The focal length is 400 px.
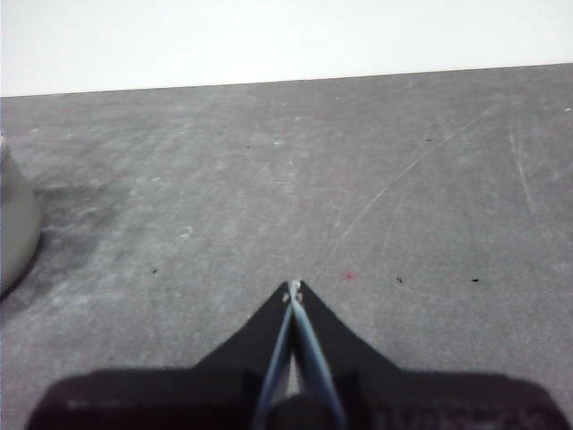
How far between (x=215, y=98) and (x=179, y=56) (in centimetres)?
12.9

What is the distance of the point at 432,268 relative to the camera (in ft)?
0.996

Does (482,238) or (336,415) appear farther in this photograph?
(482,238)

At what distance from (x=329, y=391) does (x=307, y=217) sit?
300 mm

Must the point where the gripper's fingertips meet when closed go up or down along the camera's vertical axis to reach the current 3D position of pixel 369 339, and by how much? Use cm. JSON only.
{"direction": "down", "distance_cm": 5.4}

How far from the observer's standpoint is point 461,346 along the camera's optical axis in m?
0.247

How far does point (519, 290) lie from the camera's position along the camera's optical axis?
0.278 metres

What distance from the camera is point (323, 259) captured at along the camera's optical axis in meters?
0.324

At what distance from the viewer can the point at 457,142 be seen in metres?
0.471

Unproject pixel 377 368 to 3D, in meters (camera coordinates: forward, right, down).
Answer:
(0.079, 0.016, 0.030)

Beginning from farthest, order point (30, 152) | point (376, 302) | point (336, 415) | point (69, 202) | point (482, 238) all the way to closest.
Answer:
point (30, 152)
point (69, 202)
point (482, 238)
point (376, 302)
point (336, 415)

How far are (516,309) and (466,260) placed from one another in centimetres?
5.2

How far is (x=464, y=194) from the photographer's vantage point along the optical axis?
0.380 metres

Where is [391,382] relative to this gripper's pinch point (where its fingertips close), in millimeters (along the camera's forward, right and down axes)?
(-78, 14, -3)

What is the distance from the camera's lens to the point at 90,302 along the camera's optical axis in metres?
0.309

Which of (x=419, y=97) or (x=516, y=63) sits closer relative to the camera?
(x=419, y=97)

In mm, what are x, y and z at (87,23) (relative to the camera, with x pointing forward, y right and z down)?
(732, -373, -344)

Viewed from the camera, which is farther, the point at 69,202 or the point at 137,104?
the point at 137,104

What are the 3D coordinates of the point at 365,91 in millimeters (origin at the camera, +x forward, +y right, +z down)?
(655, 117, -197)

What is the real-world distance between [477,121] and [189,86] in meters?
0.521

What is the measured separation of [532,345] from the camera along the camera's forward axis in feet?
0.795

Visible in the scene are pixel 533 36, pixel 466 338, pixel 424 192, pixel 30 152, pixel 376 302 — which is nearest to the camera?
pixel 466 338

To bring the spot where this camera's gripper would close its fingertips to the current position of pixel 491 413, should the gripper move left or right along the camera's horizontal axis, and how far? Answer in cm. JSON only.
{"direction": "right", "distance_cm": 2.6}

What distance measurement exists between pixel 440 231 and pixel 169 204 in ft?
0.865

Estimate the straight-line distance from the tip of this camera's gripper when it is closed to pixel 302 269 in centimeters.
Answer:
18.4

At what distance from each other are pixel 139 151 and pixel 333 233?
0.319 meters

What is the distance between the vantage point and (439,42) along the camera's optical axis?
686 millimetres
